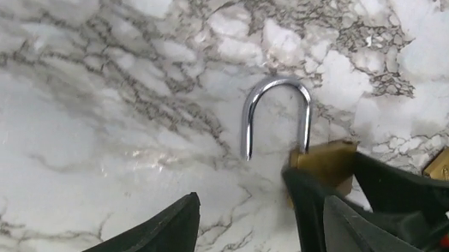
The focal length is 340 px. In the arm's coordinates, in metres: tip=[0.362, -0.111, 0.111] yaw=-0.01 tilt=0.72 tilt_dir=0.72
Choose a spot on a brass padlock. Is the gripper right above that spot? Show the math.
Brass padlock: pixel (324, 159)
Spot straight below the gripper: (186, 141)
Gap right in the picture ≈ 0.108 m
Gap up in the picture ≈ -0.035 m
Picture right, in the arm's axes = (cos(yaw), sin(yaw)) = (cos(-0.01), sin(-0.01)) = (1.000, -0.010)
Picture up, in the arm's axes = (-sin(yaw), cos(yaw)) = (0.010, 1.000)
Move = gap right × picture right + gap up × picture up = 0.108 × (1.000, -0.010) + (-0.035) × (0.010, 1.000) = (0.108, -0.036) m
New position = tip + move = (0.362, -0.111) + (0.108, -0.036) = (0.470, -0.147) m
Length of the move = √(0.108² + (-0.036)²) = 0.114 m
Lined up (within 0.02 m)? 0.114 ≥ 0.02, so no
